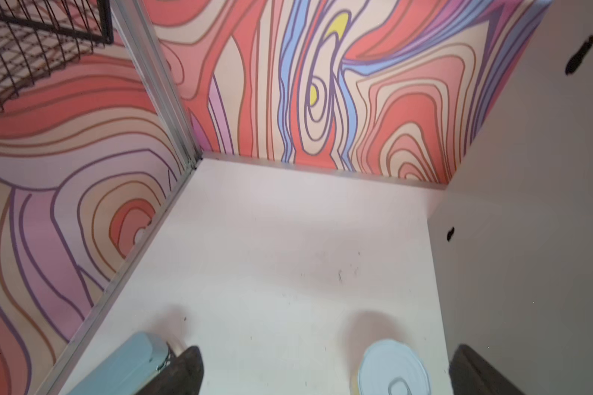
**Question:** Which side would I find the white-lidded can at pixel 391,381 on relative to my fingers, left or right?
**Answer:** right

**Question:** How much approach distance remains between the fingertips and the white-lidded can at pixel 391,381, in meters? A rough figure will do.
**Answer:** 0.10

